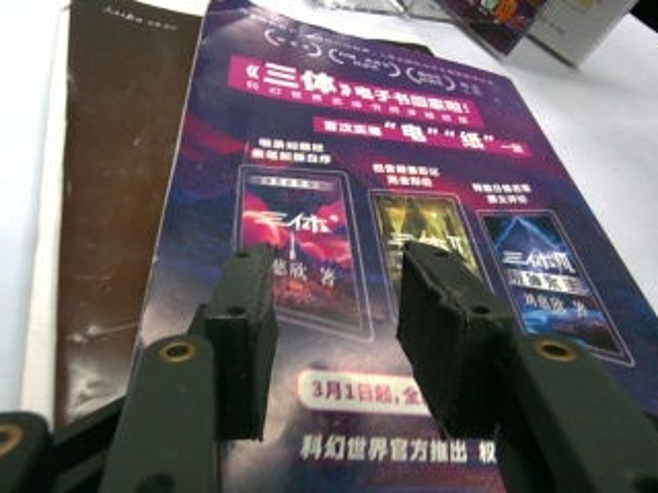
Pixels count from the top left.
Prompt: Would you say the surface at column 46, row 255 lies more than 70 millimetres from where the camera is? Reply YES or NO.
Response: YES

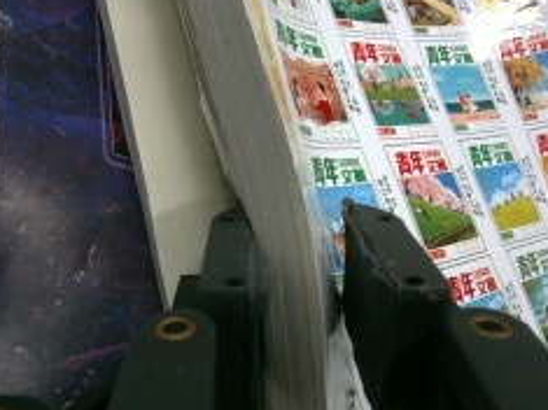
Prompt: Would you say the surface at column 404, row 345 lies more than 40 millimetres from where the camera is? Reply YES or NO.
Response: YES

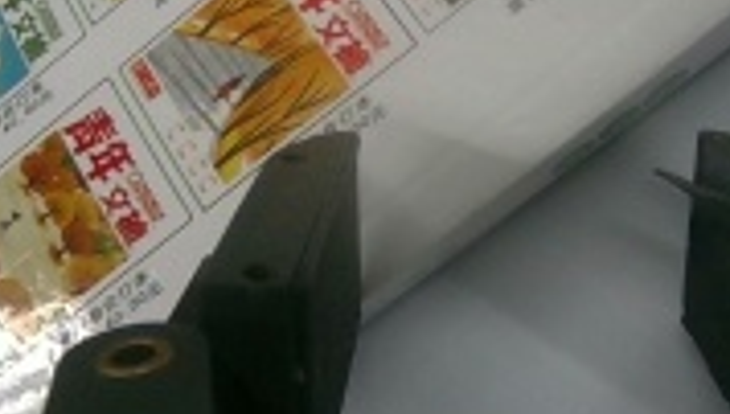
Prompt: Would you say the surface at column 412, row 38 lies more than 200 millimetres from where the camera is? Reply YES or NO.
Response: NO

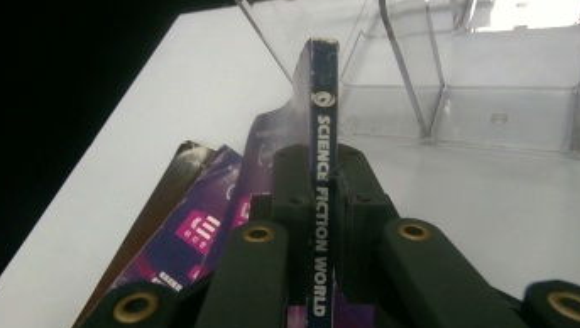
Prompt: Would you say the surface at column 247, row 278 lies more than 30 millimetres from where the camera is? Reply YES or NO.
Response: YES

